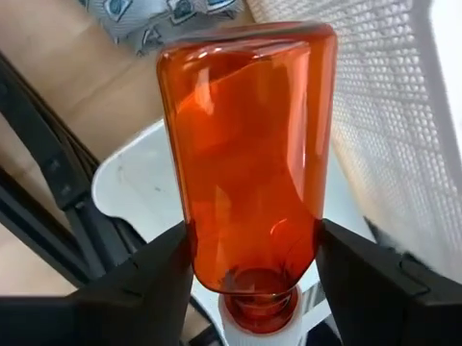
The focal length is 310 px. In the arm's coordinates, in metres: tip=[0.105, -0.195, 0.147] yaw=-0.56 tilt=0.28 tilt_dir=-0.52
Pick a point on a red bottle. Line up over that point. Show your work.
Red bottle: at (248, 153)
Where the gripper would land: (256, 230)
Offset right in the image: about -0.010 m
Offset up in the image: about 0.034 m
Image right, in the arm's axes = (cos(yaw), sin(yaw)) = (cos(-0.56), sin(-0.56)) = (0.847, -0.531)
Image up, in the arm's axes = (-sin(yaw), cos(yaw)) = (0.531, 0.847)
Move = offset right * image right + offset up * image up = -0.010 * (0.847, -0.531) + 0.034 * (0.531, 0.847) = (0.010, 0.034) m
Target = tip + move = (0.105, -0.195) + (0.010, 0.034) = (0.115, -0.161) m
Length of the move = sqrt(0.010^2 + 0.034^2) = 0.035 m
Lined up before the move (within 0.02 m)? 0.035 >= 0.02, so no
